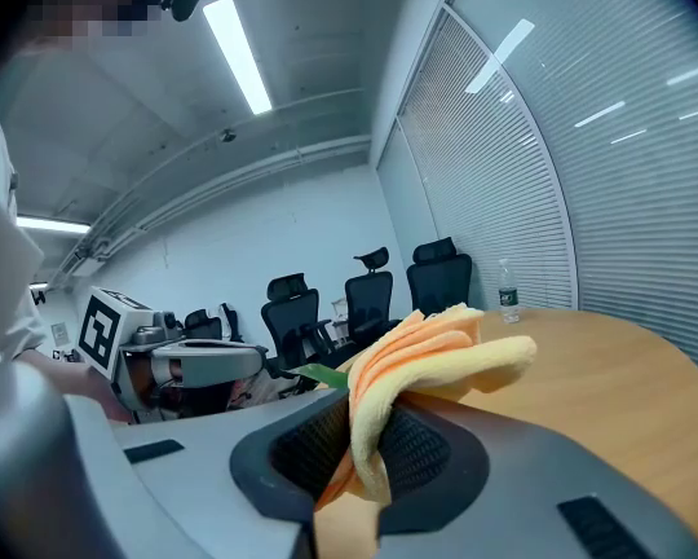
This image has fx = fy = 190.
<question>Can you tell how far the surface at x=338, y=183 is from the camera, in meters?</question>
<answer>Close to 2.907 meters.</answer>
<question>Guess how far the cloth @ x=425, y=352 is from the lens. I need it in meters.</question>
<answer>That's 0.092 meters.</answer>
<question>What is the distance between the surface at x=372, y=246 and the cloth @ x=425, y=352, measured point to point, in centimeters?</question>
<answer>Somewhere around 284.6 centimeters.</answer>
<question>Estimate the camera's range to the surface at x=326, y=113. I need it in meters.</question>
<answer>The depth is 2.391 meters.</answer>
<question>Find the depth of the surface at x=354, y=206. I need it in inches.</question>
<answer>Roughly 113.8 inches from the viewpoint.</answer>
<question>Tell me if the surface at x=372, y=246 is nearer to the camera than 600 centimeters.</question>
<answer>yes</answer>
